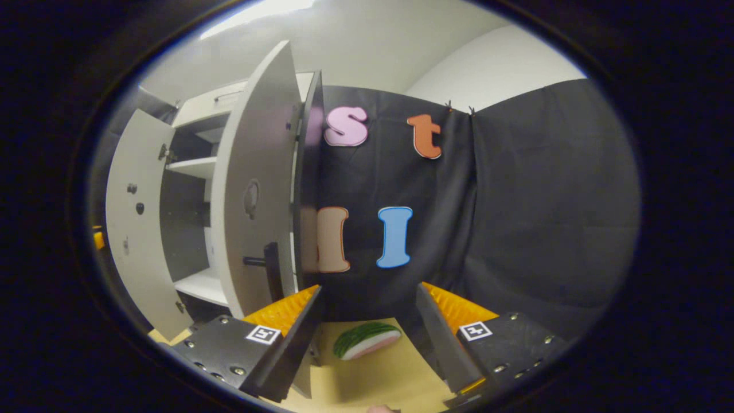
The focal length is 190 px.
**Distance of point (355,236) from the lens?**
Around 75 centimeters.

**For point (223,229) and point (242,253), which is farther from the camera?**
Point (242,253).

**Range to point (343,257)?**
Around 74 centimeters.

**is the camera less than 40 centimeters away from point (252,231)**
Yes.

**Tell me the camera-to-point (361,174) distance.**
Around 74 centimeters.

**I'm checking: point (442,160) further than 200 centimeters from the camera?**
No.

